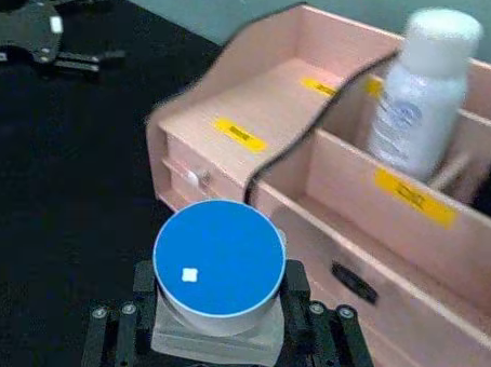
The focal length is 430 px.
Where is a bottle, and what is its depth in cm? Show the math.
Position in the image: (424, 90)
Opposite edges: (395, 168), (454, 9)
Span in the image = √((454 − 395)² + (168 − 9)²) = 170 px
Real span ≈ 9.5 cm
Depth = focal length × real span ÷ span in the image = 430 × 9.5 ÷ 170 = 24.0 cm
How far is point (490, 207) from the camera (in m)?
0.24
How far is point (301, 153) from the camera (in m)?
0.29
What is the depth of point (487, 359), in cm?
19.0
